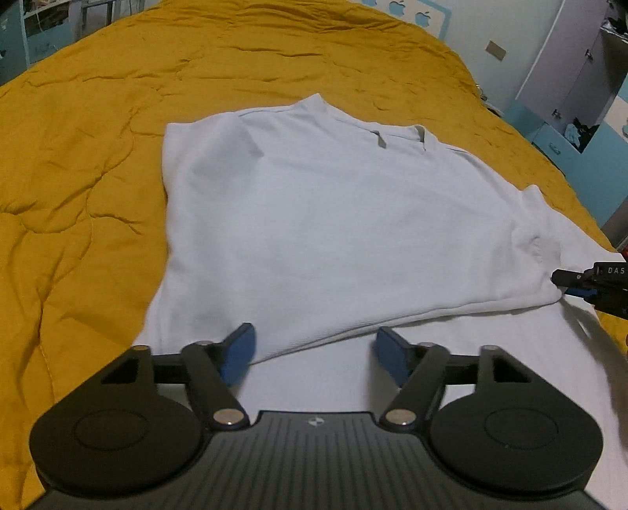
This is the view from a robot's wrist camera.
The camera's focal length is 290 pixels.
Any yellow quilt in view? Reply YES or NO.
YES
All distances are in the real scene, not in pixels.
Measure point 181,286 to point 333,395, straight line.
My estimate is 0.097 meters.
